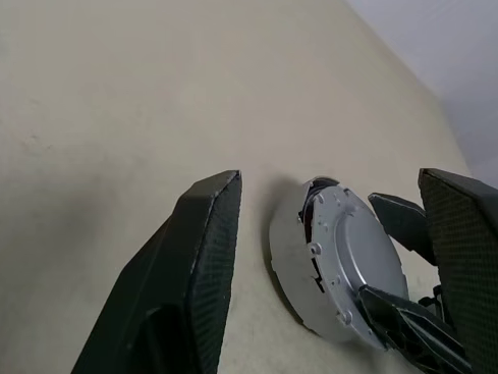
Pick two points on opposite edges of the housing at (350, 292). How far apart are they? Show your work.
Physical size ≈ 8.3 cm
Opposite edges: (297, 191), (380, 349)
Size in pixels = sqrt((380 - 297)^2 + (349 - 191)^2) = 178 px
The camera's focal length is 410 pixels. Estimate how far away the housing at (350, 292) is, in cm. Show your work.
Distance from the camera = focal length * physical size / size in pixels = 410 * 8.3 / 178 = 19.1 cm
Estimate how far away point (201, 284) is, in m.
0.066
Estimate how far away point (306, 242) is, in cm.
18.7
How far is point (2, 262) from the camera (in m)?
0.112
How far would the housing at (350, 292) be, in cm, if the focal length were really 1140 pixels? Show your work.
Distance from the camera = focal length * physical size / size in pixels = 1140 * 8.3 / 178 = 53.2 cm
